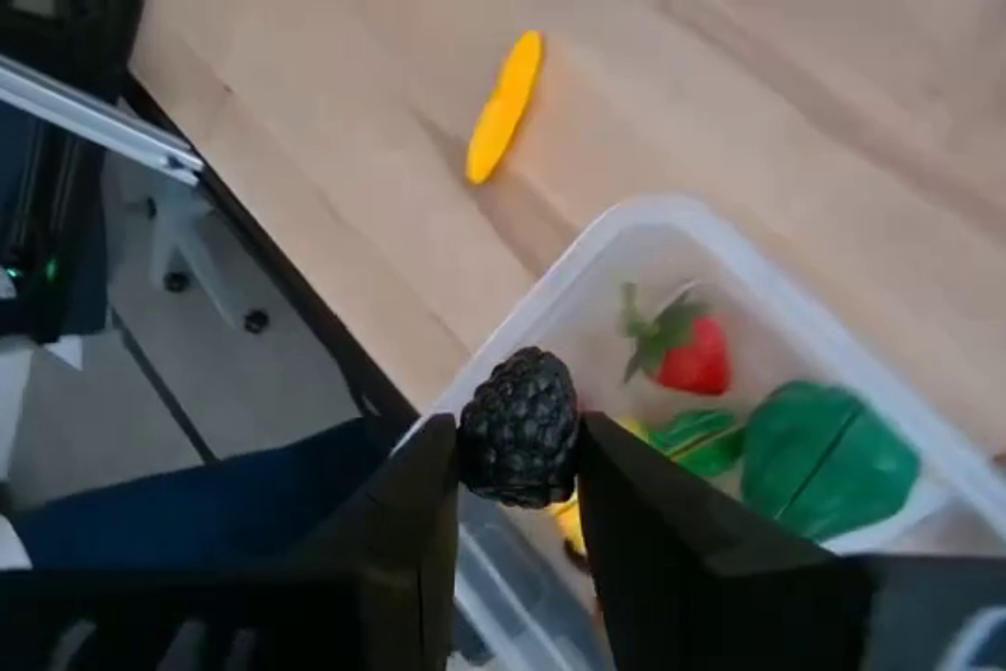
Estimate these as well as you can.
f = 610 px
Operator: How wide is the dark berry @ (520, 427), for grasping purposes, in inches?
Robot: 0.8 in
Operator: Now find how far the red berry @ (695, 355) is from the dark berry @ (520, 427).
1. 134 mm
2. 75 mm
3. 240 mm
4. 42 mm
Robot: 1.
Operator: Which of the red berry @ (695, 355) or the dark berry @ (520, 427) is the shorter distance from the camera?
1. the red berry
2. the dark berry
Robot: 2.
